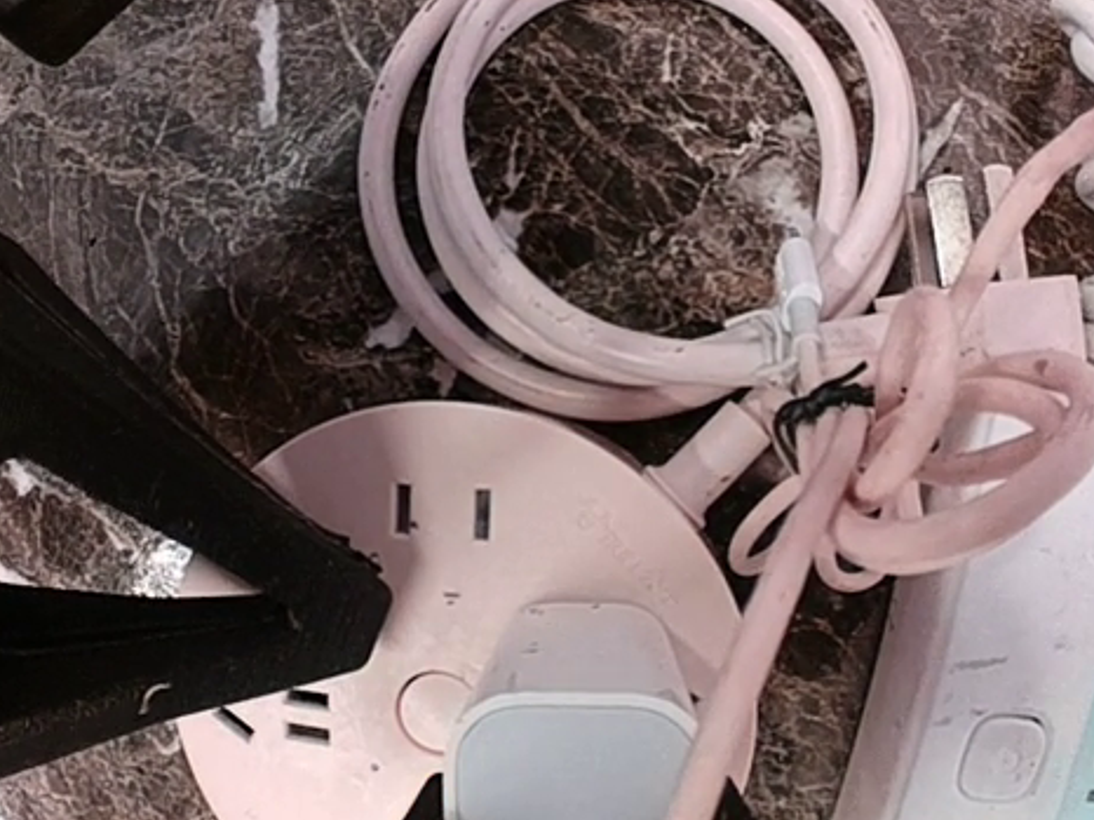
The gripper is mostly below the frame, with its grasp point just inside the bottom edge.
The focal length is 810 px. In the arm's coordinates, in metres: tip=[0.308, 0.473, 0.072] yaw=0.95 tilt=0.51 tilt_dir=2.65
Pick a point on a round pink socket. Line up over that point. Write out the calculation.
Round pink socket: pixel (365, 778)
Spot straight below the gripper: (575, 806)
Error right in the image: about -0.036 m
Error up in the image: about -0.008 m, after correcting for the viewing angle (in raw pixels, the point is above the landing spot)
Image right, in the arm's axes = (cos(yaw), sin(yaw)) = (cos(0.95), sin(0.95)) = (0.582, 0.813)
Image up, in the arm's axes = (-sin(yaw), cos(yaw)) = (-0.813, 0.582)
Move = error right * image right + error up * image up = -0.036 * (0.582, 0.813) + (-0.008) * (-0.813, 0.582) = (-0.014, -0.034) m
New position = tip + move = (0.308, 0.473) + (-0.014, -0.034) = (0.294, 0.439) m
Length of the move = sqrt((-0.014)^2 + (-0.034)^2) = 0.037 m
Already lined up (within 0.02 m)? 0.037 >= 0.02, so no
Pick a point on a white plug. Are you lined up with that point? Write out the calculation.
White plug: pixel (566, 762)
Spot straight below the gripper: (575, 806)
Error right in the image: about 0.000 m
Error up in the image: about 0.014 m
Image right, in the arm's axes = (cos(yaw), sin(yaw)) = (cos(0.95), sin(0.95)) = (0.582, 0.813)
Image up, in the arm's axes = (-sin(yaw), cos(yaw)) = (-0.813, 0.582)
Move = error right * image right + error up * image up = 0.000 * (0.582, 0.813) + 0.014 * (-0.813, 0.582) = (-0.011, 0.008) m
New position = tip + move = (0.308, 0.473) + (-0.011, 0.008) = (0.297, 0.481) m
Length of the move = sqrt((-0.011)^2 + 0.008^2) = 0.014 m
Lined up (within 0.02 m)? 0.014 < 0.02, so yes
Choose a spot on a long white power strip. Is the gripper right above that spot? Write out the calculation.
Long white power strip: pixel (1064, 703)
Spot straight below the gripper: (575, 806)
Error right in the image: about 0.080 m
Error up in the image: about 0.002 m
Image right, in the arm's axes = (cos(yaw), sin(yaw)) = (cos(0.95), sin(0.95)) = (0.582, 0.813)
Image up, in the arm's axes = (-sin(yaw), cos(yaw)) = (-0.813, 0.582)
Move = error right * image right + error up * image up = 0.080 * (0.582, 0.813) + 0.002 * (-0.813, 0.582) = (0.045, 0.066) m
New position = tip + move = (0.308, 0.473) + (0.045, 0.066) = (0.353, 0.539) m
Length of the move = sqrt(0.045^2 + 0.066^2) = 0.080 m
Lined up (within 0.02 m)? 0.080 >= 0.02, so no
